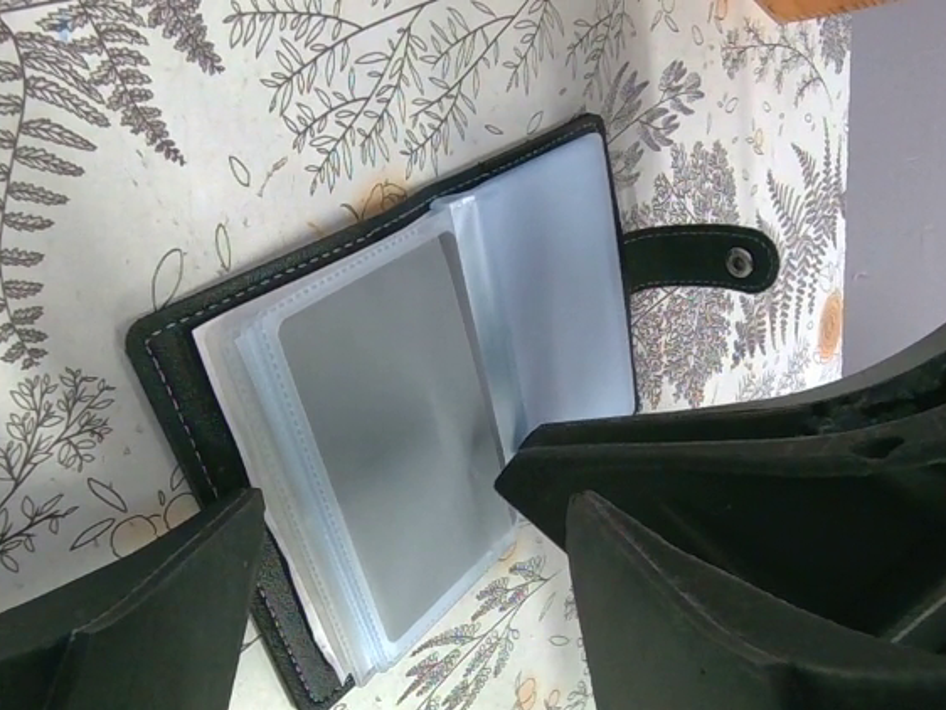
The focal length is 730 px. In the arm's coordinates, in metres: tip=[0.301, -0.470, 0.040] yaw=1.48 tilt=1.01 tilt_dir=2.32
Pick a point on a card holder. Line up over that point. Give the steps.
Card holder: at (504, 239)
Spot straight below the gripper: (360, 485)
Gap right in the image ≈ 0.052 m
Gap up in the image ≈ 0.055 m
Image right, in the arm's axes = (cos(yaw), sin(yaw)) = (cos(1.48), sin(1.48)) = (0.091, 0.996)
Image up, in the arm's axes = (-sin(yaw), cos(yaw)) = (-0.996, 0.091)
Move = gap right · image right + gap up · image up = 0.052 · (0.091, 0.996) + 0.055 · (-0.996, 0.091) = (-0.050, 0.057) m
New position = tip + move = (0.301, -0.470) + (-0.050, 0.057) = (0.251, -0.413) m
Length of the move = √((-0.050)² + 0.057²) = 0.076 m
Lined up before the move (within 0.02 m)? 0.076 ≥ 0.02, so no
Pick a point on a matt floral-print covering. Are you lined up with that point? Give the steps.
Matt floral-print covering: at (4, 167)
Spot straight below the gripper: (360, 485)
Gap right in the image ≈ -0.062 m
Gap up in the image ≈ 0.064 m
Image right, in the arm's axes = (cos(yaw), sin(yaw)) = (cos(1.48), sin(1.48)) = (0.091, 0.996)
Image up, in the arm's axes = (-sin(yaw), cos(yaw)) = (-0.996, 0.091)
Move = gap right · image right + gap up · image up = -0.062 · (0.091, 0.996) + 0.064 · (-0.996, 0.091) = (-0.069, -0.056) m
New position = tip + move = (0.301, -0.470) + (-0.069, -0.056) = (0.232, -0.526) m
Length of the move = √((-0.069)² + (-0.056)²) = 0.089 m
Lined up (within 0.02 m)? 0.089 ≥ 0.02, so no
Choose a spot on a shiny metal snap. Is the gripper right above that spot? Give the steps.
Shiny metal snap: at (736, 261)
Spot straight below the gripper: (360, 485)
Gap right in the image ≈ 0.132 m
Gap up in the image ≈ 0.050 m
Image right, in the arm's axes = (cos(yaw), sin(yaw)) = (cos(1.48), sin(1.48)) = (0.091, 0.996)
Image up, in the arm's axes = (-sin(yaw), cos(yaw)) = (-0.996, 0.091)
Move = gap right · image right + gap up · image up = 0.132 · (0.091, 0.996) + 0.050 · (-0.996, 0.091) = (-0.038, 0.136) m
New position = tip + move = (0.301, -0.470) + (-0.038, 0.136) = (0.263, -0.334) m
Length of the move = √((-0.038)² + 0.136²) = 0.141 m
Lined up (within 0.02 m)? 0.141 ≥ 0.02, so no
